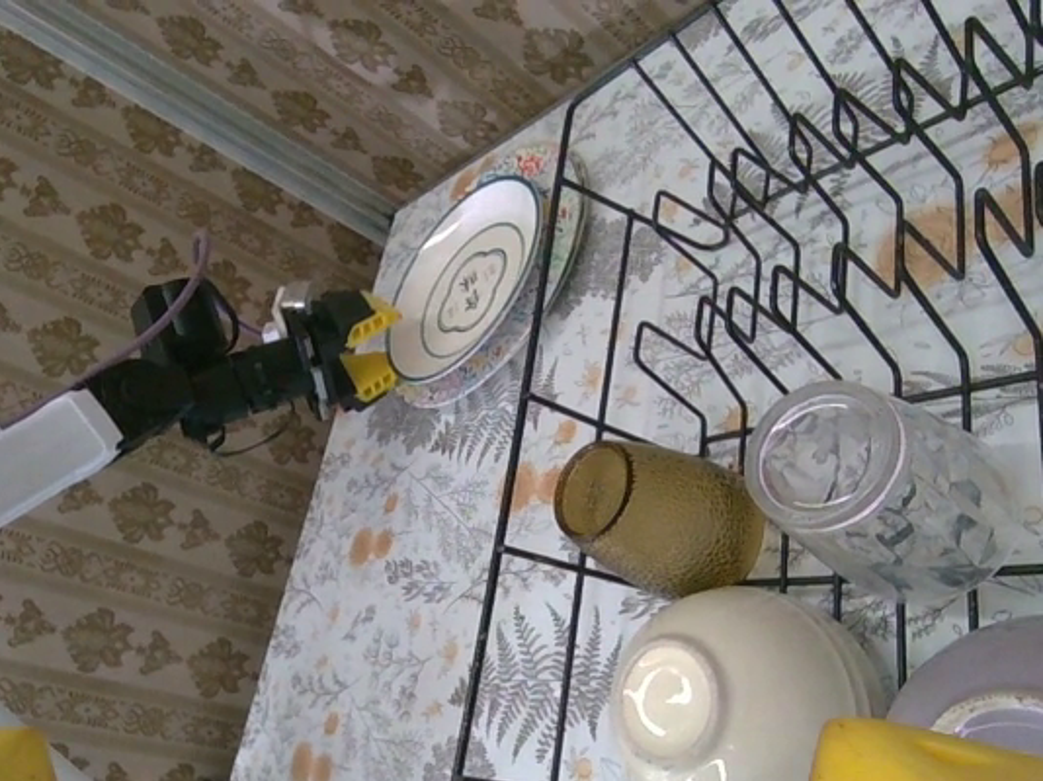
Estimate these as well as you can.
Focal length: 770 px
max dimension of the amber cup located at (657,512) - 0.098 m
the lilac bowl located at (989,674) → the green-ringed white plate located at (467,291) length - 0.533 m
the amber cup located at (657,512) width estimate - 0.066 m
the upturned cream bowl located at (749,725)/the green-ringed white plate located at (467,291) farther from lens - the green-ringed white plate
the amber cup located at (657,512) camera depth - 0.334 m
